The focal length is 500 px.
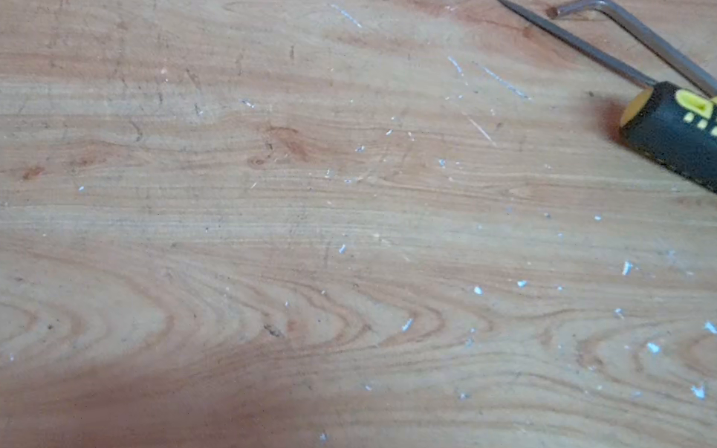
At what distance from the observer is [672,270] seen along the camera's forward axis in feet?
0.78

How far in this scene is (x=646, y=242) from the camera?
0.803 feet

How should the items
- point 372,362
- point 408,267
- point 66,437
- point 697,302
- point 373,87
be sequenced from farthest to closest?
point 373,87
point 697,302
point 408,267
point 372,362
point 66,437

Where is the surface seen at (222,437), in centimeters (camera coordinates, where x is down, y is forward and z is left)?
(6.5, 15.6, 4.4)

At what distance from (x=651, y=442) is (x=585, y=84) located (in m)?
0.17

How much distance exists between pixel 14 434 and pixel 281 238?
116 mm

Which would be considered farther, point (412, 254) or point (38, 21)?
point (38, 21)

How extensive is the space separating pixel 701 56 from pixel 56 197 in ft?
1.14

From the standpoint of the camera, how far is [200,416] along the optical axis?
0.16m

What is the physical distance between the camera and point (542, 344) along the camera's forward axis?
20.5 centimetres

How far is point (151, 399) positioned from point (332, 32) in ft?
0.67

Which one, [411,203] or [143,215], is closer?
[143,215]

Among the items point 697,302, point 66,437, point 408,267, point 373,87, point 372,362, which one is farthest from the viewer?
point 373,87

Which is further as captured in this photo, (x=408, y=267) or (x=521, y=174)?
(x=521, y=174)

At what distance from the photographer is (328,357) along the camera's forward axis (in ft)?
0.59

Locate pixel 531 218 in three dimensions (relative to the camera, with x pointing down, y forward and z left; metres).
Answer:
(-0.002, 0.238, -0.070)

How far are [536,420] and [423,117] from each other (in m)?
0.14

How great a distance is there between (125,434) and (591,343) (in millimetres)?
171

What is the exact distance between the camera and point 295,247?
0.20 meters

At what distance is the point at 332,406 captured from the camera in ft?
0.56

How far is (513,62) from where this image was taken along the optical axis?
296 mm

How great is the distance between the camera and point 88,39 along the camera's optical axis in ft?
0.79

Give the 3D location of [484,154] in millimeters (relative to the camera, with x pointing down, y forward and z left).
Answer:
(-30, 254, -55)
